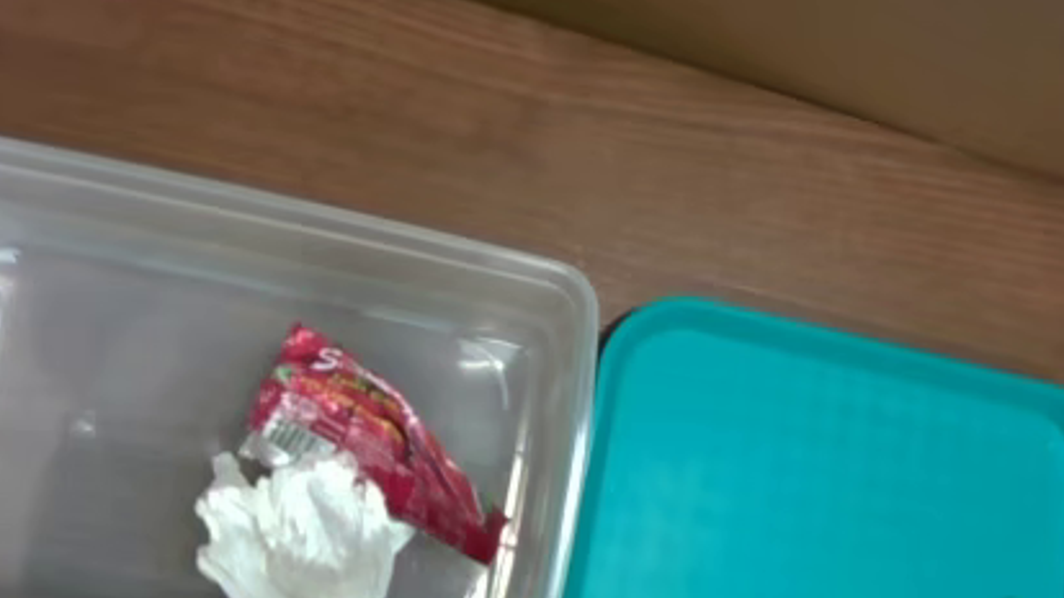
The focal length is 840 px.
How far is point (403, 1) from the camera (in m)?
0.452
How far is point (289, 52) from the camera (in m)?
0.439
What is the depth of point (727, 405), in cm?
44.8
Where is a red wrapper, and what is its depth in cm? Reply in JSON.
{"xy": [328, 408], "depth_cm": 39.7}
